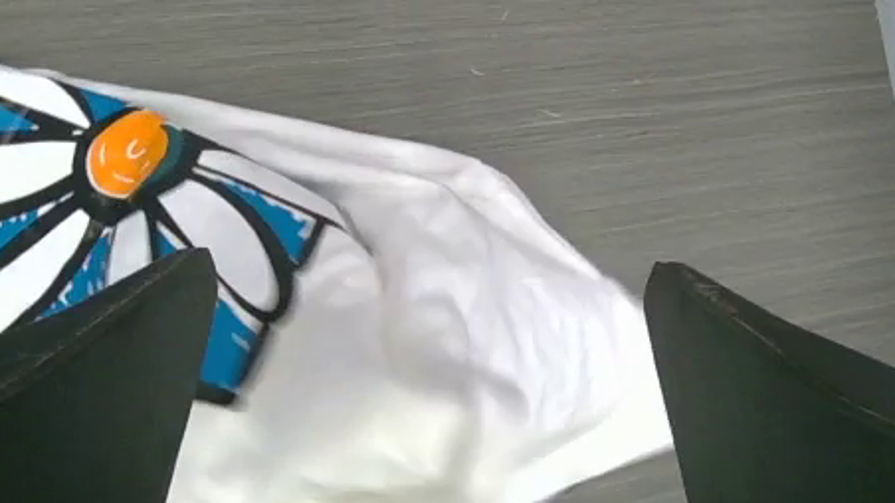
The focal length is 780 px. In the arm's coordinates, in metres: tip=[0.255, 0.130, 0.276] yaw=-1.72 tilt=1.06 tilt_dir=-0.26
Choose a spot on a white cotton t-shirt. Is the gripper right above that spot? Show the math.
White cotton t-shirt: pixel (422, 367)
Going straight down, the gripper lands at: (352, 306)
Gap right in the image: about 0.032 m
Gap up in the image: about -0.026 m
Image right, in the arm's axes = (cos(yaw), sin(yaw)) = (cos(-1.72), sin(-1.72)) = (-0.149, -0.989)
Image up, in the arm's axes = (-sin(yaw), cos(yaw)) = (0.989, -0.149)
Move = gap right * image right + gap up * image up = 0.032 * (-0.149, -0.989) + (-0.026) * (0.989, -0.149) = (-0.030, -0.028) m
Goal = tip + move = (0.255, 0.130) + (-0.030, -0.028) = (0.225, 0.102) m
Length of the move = sqrt((-0.030)^2 + (-0.028)^2) = 0.041 m
Lined up (within 0.02 m)? 0.041 >= 0.02, so no
